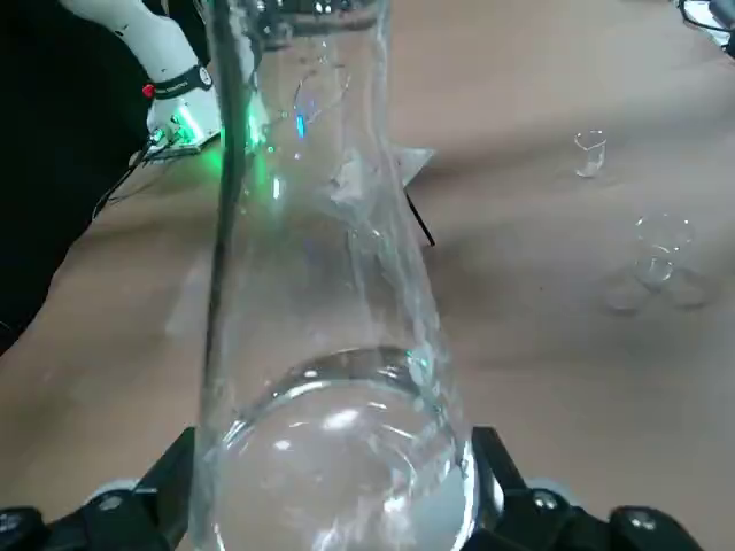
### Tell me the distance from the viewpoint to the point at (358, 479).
~14.0 centimeters

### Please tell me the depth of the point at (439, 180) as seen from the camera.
~68.3 centimeters

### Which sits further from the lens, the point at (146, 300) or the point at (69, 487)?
the point at (146, 300)

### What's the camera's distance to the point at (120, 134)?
~101.2 centimeters

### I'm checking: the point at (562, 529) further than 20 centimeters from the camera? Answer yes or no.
no

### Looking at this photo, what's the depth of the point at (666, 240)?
~49.6 centimeters

